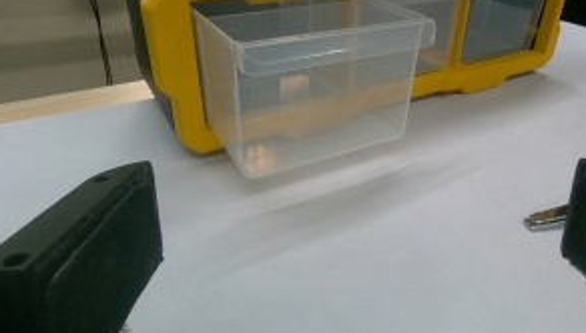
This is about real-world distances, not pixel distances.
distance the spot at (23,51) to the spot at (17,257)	140.7 centimeters
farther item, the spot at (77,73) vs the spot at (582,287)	the spot at (77,73)
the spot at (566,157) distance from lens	31.2 centimeters
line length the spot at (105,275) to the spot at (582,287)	22.8 centimeters
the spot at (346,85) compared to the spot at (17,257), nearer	the spot at (17,257)
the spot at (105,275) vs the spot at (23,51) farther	the spot at (23,51)
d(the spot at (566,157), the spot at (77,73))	134.7 centimeters
